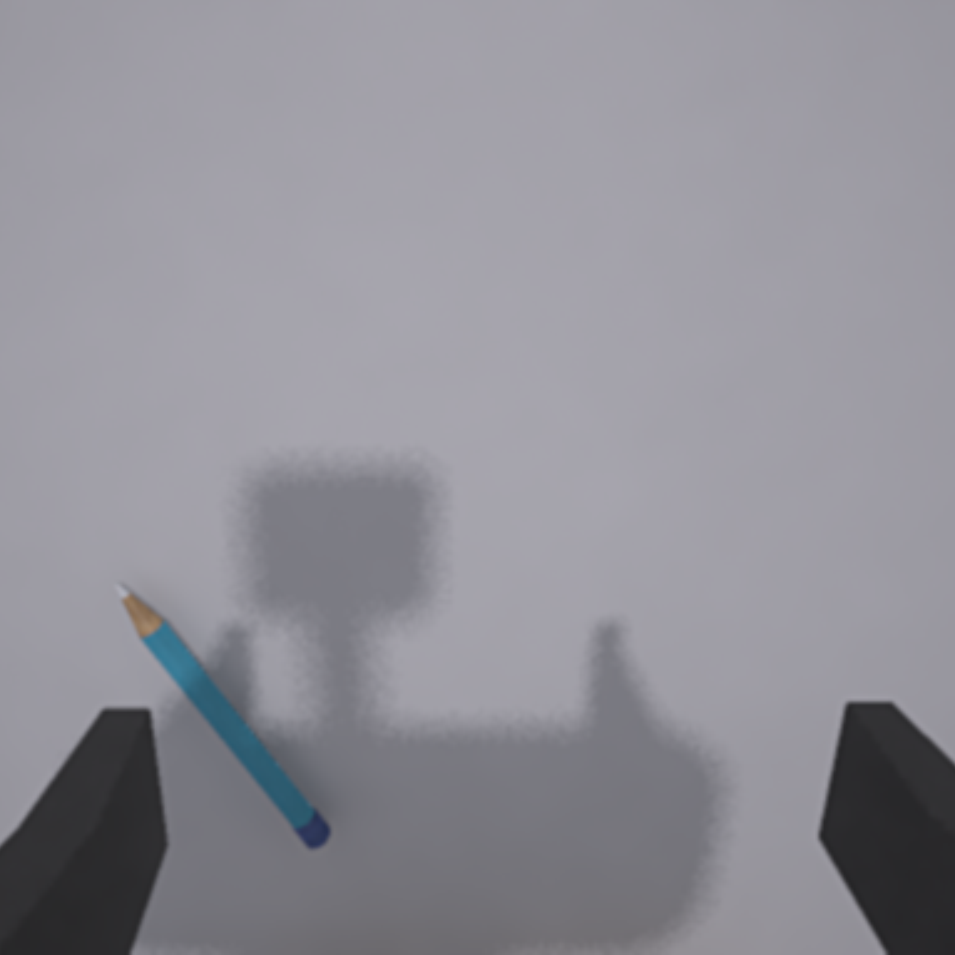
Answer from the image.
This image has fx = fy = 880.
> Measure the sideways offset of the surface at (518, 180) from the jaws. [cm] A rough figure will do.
1 cm right.
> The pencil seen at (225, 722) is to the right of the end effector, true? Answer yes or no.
no
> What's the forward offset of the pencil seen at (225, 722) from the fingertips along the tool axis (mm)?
Looks like 98 mm.
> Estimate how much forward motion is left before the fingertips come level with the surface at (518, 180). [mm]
I'd say 97 mm.
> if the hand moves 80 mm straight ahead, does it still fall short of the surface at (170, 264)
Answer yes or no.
yes
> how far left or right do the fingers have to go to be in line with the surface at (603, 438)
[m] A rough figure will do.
About 0.03 m right, I think.
